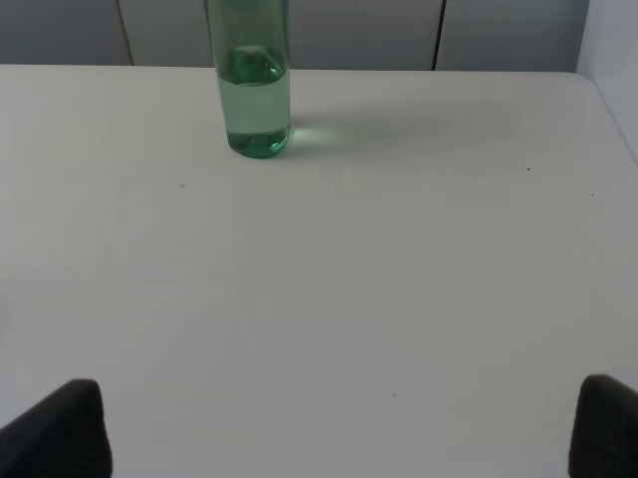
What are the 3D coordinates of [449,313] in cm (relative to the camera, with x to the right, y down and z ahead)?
(8.7, 5.0, 41.5)

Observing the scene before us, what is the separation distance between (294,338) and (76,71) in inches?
15.74

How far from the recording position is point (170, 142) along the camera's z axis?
540mm

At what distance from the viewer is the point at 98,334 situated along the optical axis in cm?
39.9

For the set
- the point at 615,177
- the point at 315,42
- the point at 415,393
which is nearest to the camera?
the point at 415,393

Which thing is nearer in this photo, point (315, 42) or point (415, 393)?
point (415, 393)

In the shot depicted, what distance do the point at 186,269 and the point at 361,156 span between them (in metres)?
0.186

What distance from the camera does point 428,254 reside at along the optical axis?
1.489 ft

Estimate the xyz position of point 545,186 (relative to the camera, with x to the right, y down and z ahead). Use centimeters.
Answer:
(18.7, -4.4, 50.9)

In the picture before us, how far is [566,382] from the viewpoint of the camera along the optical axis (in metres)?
0.377

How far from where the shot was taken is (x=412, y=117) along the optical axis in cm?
57.4

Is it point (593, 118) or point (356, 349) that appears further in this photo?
point (593, 118)

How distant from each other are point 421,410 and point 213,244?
7.70 inches

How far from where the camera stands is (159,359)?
1.265ft

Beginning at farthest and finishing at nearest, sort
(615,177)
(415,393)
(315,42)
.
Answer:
(315,42)
(615,177)
(415,393)

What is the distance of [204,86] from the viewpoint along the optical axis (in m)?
0.606

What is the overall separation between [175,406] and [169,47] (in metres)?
0.504

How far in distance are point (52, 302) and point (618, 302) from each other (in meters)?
0.389

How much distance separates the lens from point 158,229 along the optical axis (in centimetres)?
46.7

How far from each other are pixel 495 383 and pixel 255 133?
27.9 centimetres

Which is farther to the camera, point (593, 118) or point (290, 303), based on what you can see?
point (593, 118)

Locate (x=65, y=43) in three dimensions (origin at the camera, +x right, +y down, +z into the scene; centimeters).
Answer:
(-30.9, -23.8, 74.2)

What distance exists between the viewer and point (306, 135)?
1.801 feet
